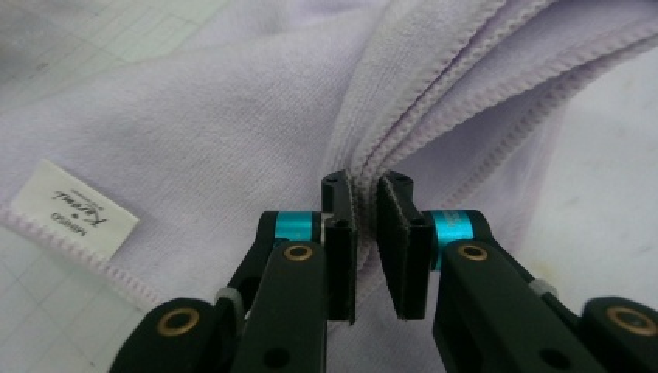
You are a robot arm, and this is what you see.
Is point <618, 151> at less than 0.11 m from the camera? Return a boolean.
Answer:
false
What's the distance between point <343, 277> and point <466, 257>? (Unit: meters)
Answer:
0.027 m
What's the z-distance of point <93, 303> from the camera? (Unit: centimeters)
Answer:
13.9 cm
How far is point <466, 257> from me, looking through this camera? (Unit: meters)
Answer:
0.067 m
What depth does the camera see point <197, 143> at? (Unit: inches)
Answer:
5.3 in
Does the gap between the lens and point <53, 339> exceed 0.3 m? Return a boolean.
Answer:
false
